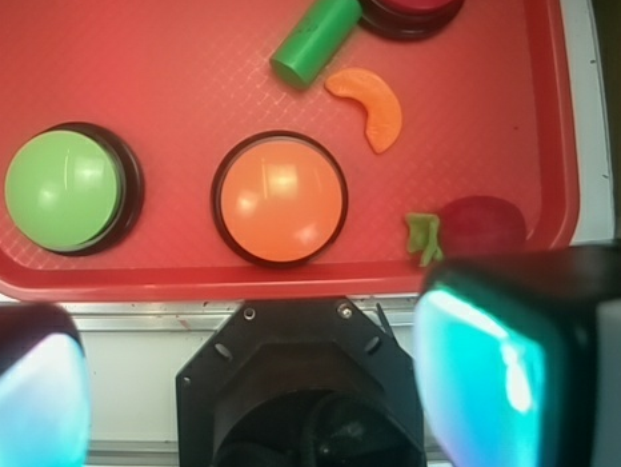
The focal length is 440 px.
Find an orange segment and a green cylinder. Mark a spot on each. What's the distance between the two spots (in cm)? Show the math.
Orange segment: pixel (369, 106), depth: about 28.6 cm
Green cylinder: pixel (316, 35), depth: about 27.3 cm
Offset in the image plane: about 5.6 cm
Depth offset = 28.6 - 27.3 = 1.3 cm
Distance = sqrt(offset in the image plane^2 + depth offset^2) = sqrt(5.6^2 + 1.3^2) = 5.7 cm
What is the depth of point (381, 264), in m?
0.290
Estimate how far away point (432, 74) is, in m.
0.299
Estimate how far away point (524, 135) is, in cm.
29.8
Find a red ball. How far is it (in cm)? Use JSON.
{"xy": [485, 224], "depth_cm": 26.8}
